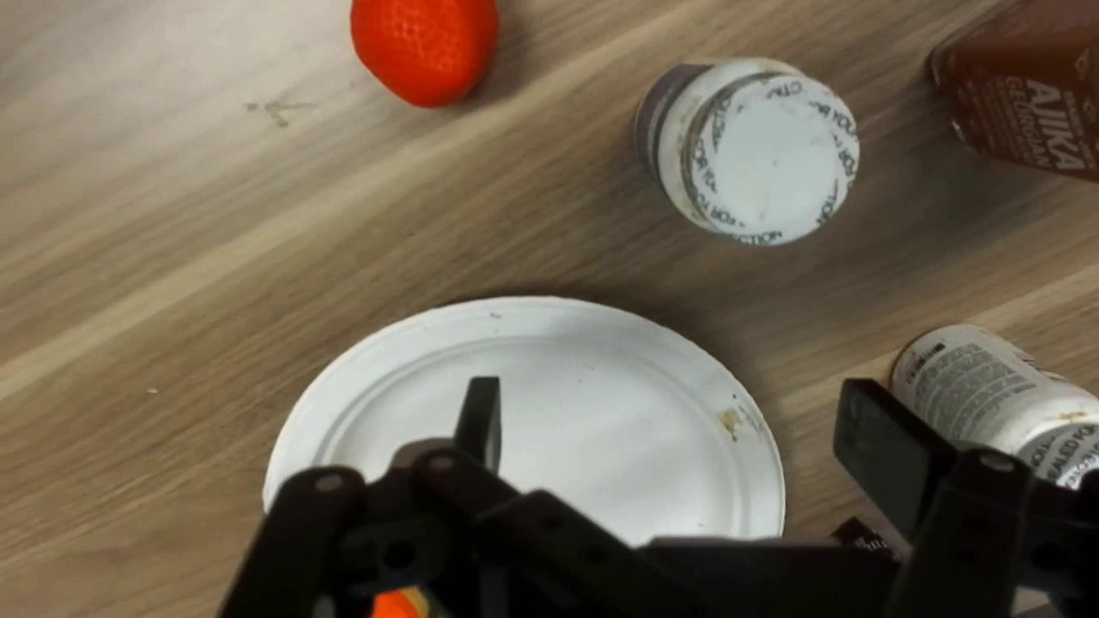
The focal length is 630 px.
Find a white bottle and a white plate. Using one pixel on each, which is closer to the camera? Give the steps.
White bottle: at (979, 395), depth: about 21.7 cm
White plate: at (593, 412), depth: about 26.7 cm
Compare the depths: 21.7 < 26.7
Answer: white bottle
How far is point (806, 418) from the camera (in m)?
0.27
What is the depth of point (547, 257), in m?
0.24
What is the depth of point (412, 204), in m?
0.24
